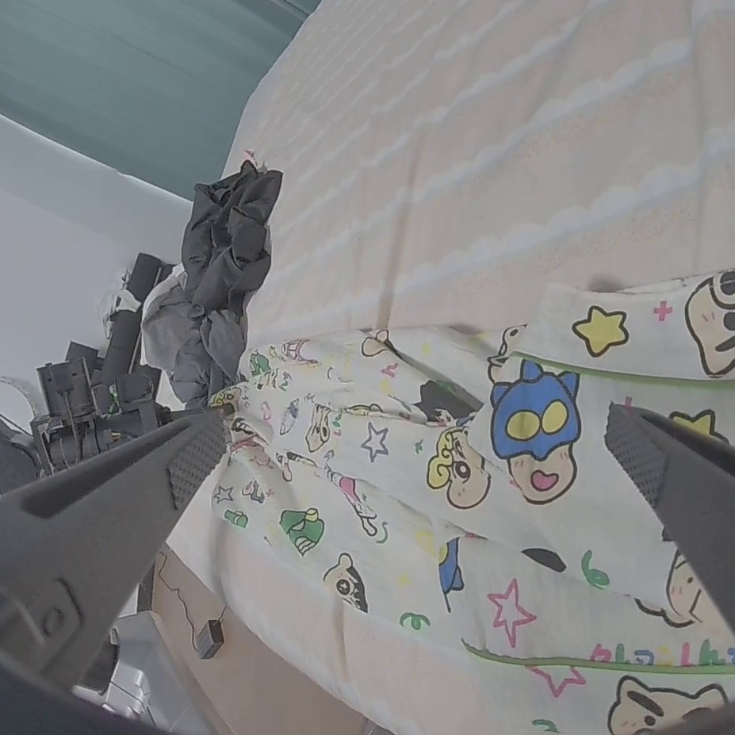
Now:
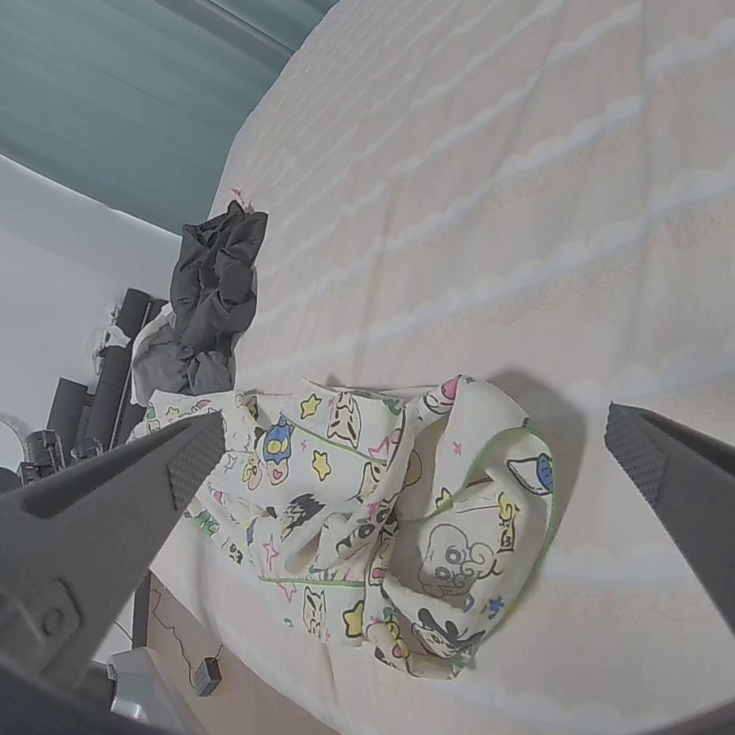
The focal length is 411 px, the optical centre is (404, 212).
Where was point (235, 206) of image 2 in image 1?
[248, 166]
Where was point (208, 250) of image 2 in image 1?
[220, 209]
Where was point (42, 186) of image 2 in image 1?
[53, 151]
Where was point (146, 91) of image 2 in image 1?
[158, 54]
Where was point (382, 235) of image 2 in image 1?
[407, 186]
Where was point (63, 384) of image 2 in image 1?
[74, 348]
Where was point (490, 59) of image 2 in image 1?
[523, 7]
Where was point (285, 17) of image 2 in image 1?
out of view
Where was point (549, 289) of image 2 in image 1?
[592, 234]
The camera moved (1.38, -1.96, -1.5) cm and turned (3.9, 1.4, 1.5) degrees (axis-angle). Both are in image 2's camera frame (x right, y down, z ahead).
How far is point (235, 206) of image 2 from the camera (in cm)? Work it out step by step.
In image 1: (248, 166)
Lens distortion: small
With the camera's turn undone = (248, 166) rotated by (-3.9, -1.4, -1.5) degrees = (236, 198)
Shift in y = 198 - 206 = -8 px, too small to triangulate
Estimated depth: about 84.7 cm
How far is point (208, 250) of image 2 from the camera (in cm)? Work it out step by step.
In image 1: (220, 209)
Lens distortion: too large to triangulate
Estimated depth: about 70.6 cm
